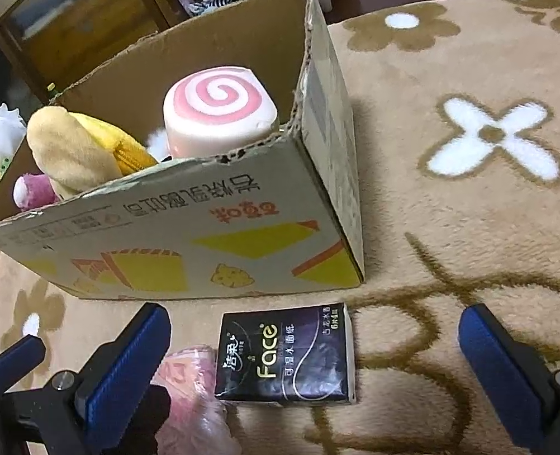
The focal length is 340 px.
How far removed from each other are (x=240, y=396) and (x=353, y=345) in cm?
5.8

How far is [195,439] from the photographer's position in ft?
0.46

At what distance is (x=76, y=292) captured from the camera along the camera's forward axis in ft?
0.78

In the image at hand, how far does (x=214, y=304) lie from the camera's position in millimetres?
204

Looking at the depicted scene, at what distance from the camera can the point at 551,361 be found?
0.11 metres

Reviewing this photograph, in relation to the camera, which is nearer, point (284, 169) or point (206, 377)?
point (284, 169)

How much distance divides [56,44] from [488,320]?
166.9 centimetres

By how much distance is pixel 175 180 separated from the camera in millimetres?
108

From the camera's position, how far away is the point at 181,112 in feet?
0.49

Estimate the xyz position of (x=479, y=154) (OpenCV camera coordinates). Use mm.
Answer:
(120, -43, 180)

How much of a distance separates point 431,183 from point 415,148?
1.21 inches

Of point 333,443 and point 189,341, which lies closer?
point 333,443

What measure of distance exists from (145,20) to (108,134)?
1.33m

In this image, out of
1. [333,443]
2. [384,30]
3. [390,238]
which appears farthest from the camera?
[384,30]

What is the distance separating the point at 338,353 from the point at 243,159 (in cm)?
9.3

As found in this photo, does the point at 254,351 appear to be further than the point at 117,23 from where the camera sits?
No

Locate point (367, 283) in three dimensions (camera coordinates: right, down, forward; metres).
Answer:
(0.045, 0.029, 0.173)

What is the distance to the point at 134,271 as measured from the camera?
0.590ft

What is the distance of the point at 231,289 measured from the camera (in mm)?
189

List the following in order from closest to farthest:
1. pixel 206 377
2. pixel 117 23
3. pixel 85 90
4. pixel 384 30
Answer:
pixel 206 377, pixel 85 90, pixel 384 30, pixel 117 23

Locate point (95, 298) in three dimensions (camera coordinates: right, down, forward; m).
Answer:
(-0.148, 0.057, 0.244)

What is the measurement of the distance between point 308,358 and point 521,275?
109mm

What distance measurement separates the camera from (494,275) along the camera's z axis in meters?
0.14
